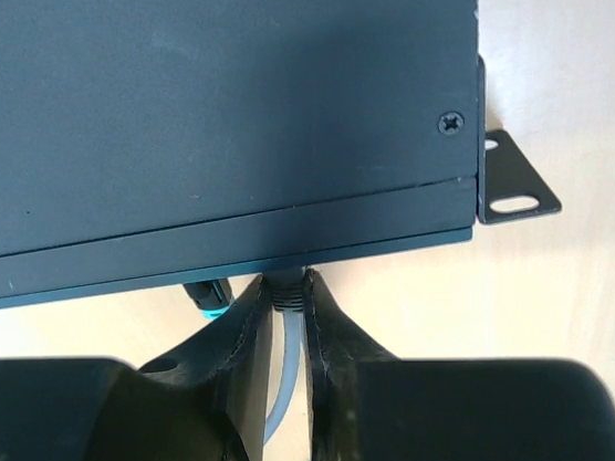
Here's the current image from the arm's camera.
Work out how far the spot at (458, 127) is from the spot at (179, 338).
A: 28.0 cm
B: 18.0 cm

B: 18.0 cm

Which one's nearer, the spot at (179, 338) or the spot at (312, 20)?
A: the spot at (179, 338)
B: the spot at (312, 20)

B: the spot at (312, 20)

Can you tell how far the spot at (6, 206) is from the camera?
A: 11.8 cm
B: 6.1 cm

A: 11.8 cm

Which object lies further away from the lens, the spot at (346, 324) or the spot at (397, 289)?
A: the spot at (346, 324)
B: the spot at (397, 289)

B: the spot at (397, 289)

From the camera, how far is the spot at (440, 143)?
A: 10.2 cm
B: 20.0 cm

A: 10.2 cm

